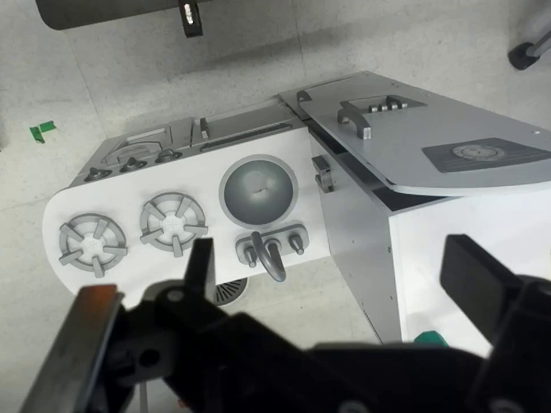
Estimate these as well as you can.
The real-world distance between the sink at [257, 192] and the point at [38, 271] is approximately 90.5 cm.
distance from the point at [513, 127] to the point at [130, 61] is roughly 96.5 cm
As for the point at [130, 61] and the sink at [257, 192], the farther away is the point at [130, 61].
Measured from the camera, the point at [239, 282] is 146.5 cm away.
Checking the point at [513, 127] against the point at [159, 212], the one with less depth is the point at [513, 127].
The vector from the point at [291, 211] to the point at [239, 282] has a length of 62.2 cm.
